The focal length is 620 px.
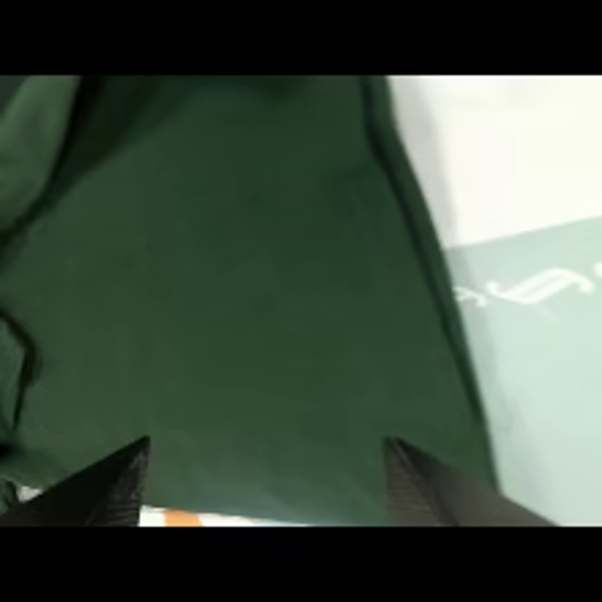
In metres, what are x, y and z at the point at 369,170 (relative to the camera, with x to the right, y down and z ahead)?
(0.042, -0.063, 0.237)

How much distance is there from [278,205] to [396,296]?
0.213 ft

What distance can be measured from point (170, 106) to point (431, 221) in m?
0.133

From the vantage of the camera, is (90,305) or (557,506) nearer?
(557,506)

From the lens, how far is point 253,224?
10.87 inches

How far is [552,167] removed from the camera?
20.0 centimetres

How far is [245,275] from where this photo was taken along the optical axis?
11.32 inches

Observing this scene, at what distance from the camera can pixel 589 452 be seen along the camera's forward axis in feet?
0.717

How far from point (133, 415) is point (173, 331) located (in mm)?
72

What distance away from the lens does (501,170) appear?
0.688 ft

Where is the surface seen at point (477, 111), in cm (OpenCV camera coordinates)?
(7.3, -7.6, 20.9)

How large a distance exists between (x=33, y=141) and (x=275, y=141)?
15.3cm

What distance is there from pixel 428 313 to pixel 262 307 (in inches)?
3.17

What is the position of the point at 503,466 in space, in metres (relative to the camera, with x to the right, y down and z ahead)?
(0.095, 0.051, 0.240)

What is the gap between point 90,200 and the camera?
0.333 metres

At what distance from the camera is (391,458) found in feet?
0.612

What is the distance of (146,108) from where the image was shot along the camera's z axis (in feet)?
0.956

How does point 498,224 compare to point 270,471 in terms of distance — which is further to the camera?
point 270,471

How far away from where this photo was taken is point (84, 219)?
341 mm

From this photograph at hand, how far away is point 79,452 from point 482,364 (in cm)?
28.4

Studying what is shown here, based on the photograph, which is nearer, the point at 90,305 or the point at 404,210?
the point at 404,210
